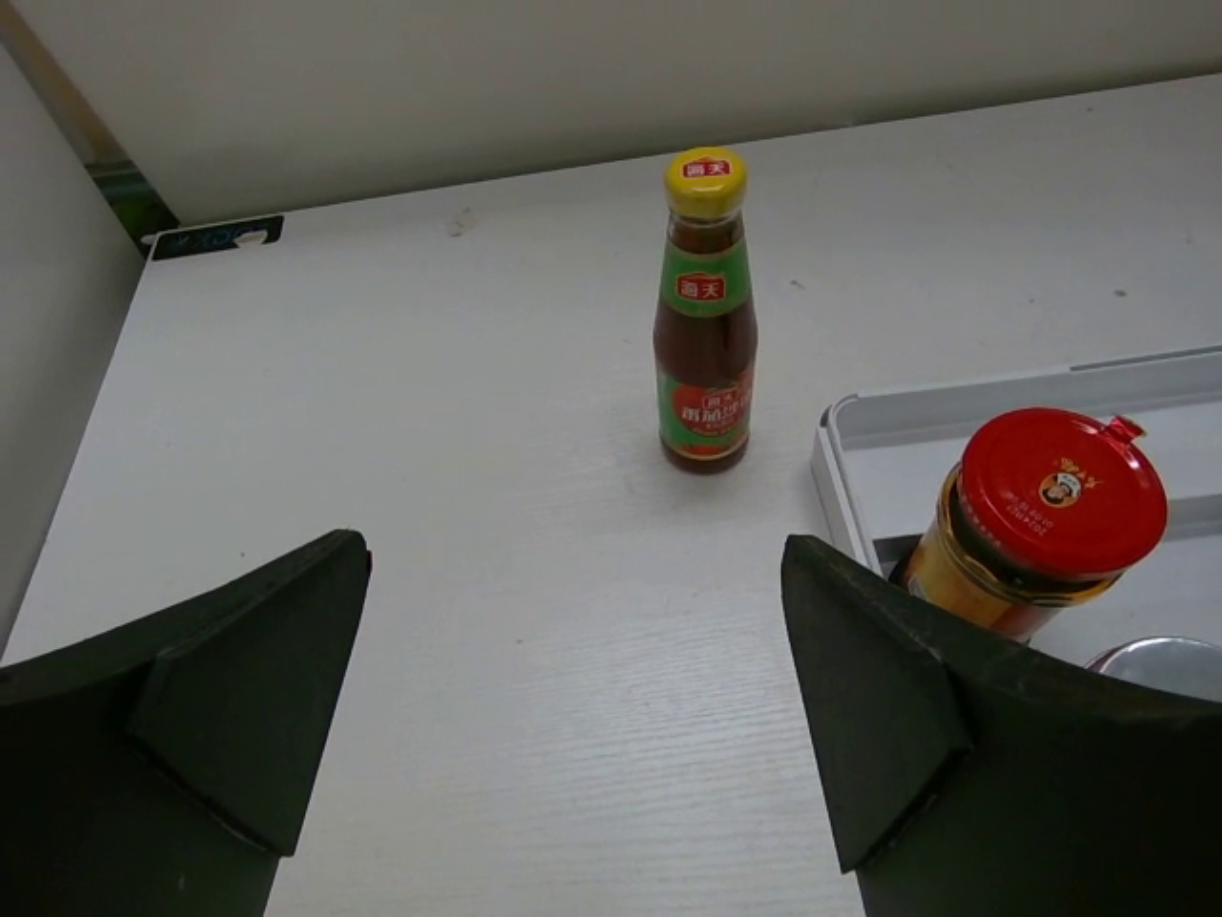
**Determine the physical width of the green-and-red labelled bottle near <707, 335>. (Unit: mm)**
44 mm

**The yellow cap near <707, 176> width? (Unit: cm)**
3.1 cm

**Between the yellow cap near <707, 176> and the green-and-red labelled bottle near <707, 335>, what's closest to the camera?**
the yellow cap

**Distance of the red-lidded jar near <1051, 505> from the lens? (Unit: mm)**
251 mm

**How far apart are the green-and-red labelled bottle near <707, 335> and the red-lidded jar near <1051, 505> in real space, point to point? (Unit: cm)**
16.1 cm

